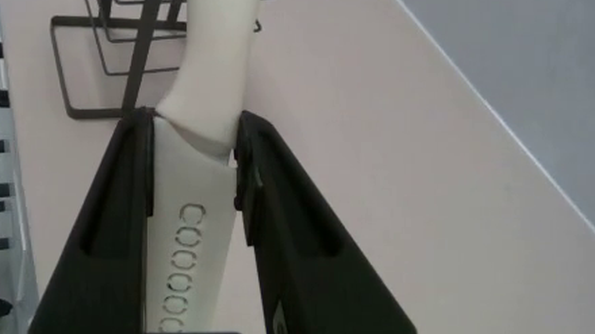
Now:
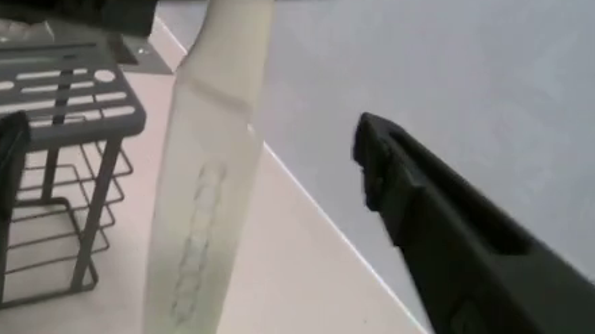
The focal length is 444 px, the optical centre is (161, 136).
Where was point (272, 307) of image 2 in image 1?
[406, 143]
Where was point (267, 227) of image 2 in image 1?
[402, 68]
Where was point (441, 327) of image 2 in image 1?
on the gripper
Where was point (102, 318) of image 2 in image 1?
hidden
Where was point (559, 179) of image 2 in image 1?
out of view
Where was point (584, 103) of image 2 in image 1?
out of view
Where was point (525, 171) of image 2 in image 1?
out of view
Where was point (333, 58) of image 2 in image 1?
out of view
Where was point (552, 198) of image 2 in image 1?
out of view
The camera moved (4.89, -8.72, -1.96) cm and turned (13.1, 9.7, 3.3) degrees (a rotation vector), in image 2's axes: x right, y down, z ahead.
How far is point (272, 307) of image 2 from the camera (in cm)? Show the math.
In image 1: (406, 143)
Lens distortion: small
With the camera's turn undone = (406, 143) rotated by (-13.1, -9.7, -3.3) degrees = (323, 231)
Parallax in y = 231 − 307 = -76 px
Pixels from centre = 231 − 136 = 95 px
Depth = (focal length × move down − pixels from centre × move ahead) / parallax = (444 × (-8.72) − 95 × (-1.96)) / (-76) = (-3871.68 − (-186.2)) / (-76) = -3685.48 / (-76) = 48.5 cm
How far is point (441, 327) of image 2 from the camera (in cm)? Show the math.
In image 1: it moves with the camera, so can't triangulate
Depth ≈ 8.5 cm
